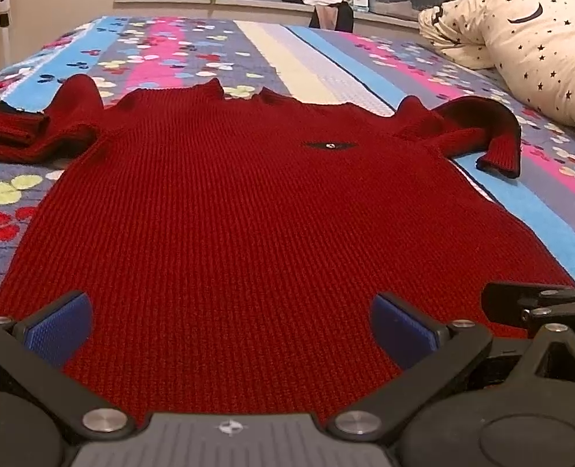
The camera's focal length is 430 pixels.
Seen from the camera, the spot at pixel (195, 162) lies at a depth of 0.46 m.
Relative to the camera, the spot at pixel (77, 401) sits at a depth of 0.06 m.
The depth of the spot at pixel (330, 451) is 0.06 m.
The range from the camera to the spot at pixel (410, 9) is 2.19 m.
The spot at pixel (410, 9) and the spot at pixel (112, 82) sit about 2.07 m from each other.
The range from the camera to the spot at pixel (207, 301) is 0.30 m.
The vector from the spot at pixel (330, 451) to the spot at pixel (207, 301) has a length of 0.25 m.
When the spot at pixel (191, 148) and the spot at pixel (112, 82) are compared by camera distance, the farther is the spot at pixel (112, 82).
